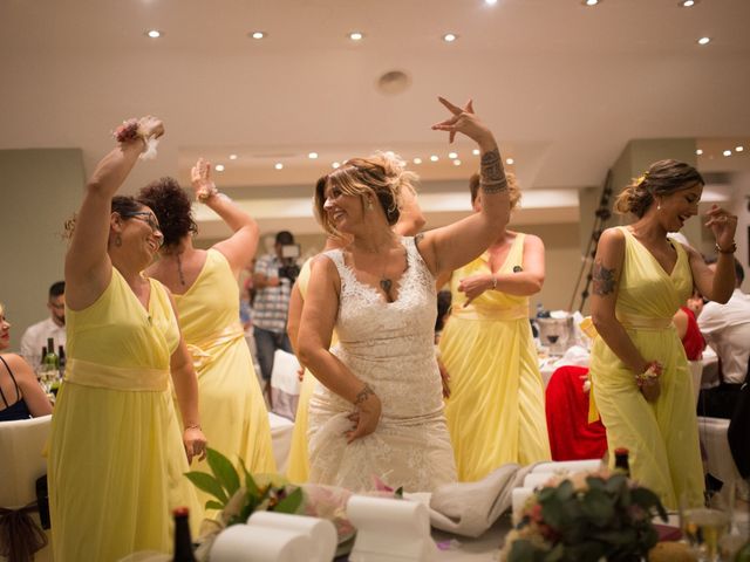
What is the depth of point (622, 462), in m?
1.540
